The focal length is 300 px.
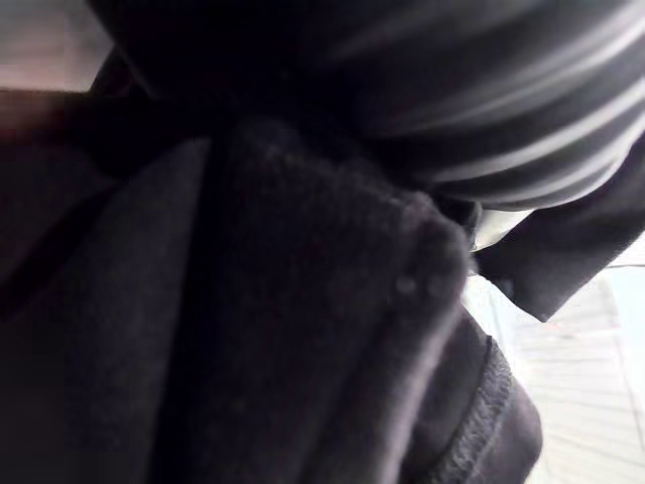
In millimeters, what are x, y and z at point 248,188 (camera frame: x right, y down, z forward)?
(-14, -11, 53)

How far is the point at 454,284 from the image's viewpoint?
58 millimetres

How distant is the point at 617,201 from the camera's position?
0.146 m

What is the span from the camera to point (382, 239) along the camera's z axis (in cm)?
5.6

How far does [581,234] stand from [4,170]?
0.685 feet

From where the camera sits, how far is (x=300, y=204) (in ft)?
0.179

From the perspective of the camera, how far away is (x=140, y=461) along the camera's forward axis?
0.043m

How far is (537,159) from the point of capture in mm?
60

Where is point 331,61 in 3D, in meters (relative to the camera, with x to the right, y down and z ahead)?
(0.000, -0.034, 0.053)

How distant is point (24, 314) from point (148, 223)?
2.1cm

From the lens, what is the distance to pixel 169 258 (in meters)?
0.053

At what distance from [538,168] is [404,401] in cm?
5.4

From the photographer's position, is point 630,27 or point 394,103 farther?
point 394,103

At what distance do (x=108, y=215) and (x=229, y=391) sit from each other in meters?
0.033

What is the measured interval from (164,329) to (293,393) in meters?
0.024

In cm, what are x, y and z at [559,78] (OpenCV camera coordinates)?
(3.6, -2.7, 4.6)

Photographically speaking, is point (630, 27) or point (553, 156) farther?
point (553, 156)

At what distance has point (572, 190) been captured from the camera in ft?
0.222

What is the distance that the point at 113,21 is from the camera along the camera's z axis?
6.7 cm
